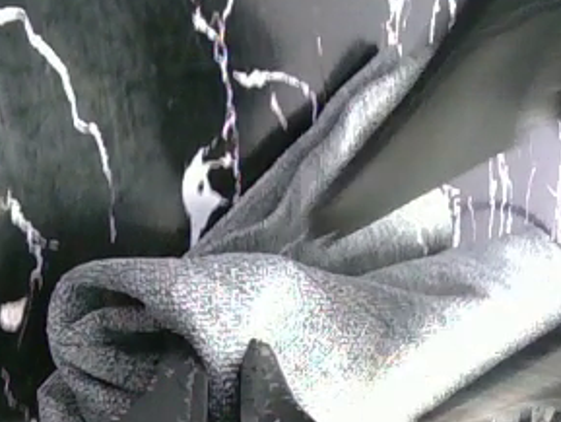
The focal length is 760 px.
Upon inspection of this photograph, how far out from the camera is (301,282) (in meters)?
0.157

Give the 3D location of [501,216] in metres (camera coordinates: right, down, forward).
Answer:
(0.105, 0.003, 0.366)

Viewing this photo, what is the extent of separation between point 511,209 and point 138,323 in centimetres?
27.9

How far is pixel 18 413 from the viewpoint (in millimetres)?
145

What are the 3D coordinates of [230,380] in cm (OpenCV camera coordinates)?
(-0.9, 2.9, 12.8)

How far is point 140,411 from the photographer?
10.0cm

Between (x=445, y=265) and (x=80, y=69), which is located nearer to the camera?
(x=80, y=69)

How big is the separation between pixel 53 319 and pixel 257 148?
0.074m

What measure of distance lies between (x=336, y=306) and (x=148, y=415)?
0.232 feet

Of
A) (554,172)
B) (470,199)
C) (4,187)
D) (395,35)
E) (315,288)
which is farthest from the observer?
(554,172)

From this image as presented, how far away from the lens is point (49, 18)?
0.450ft

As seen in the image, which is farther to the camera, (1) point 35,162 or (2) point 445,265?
(2) point 445,265

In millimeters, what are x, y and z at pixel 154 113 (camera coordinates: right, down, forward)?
(-27, -21, 163)

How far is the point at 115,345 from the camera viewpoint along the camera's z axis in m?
0.137

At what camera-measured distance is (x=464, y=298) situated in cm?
20.3

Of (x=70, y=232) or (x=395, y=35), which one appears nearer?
(x=70, y=232)

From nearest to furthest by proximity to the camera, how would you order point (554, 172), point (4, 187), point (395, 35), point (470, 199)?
point (4, 187) < point (395, 35) < point (470, 199) < point (554, 172)

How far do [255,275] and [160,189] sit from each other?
3.4 cm

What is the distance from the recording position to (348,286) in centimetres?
17.0

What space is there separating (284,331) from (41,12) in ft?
0.243

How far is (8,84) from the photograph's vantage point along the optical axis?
13.2cm

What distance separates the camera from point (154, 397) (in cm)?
10.6
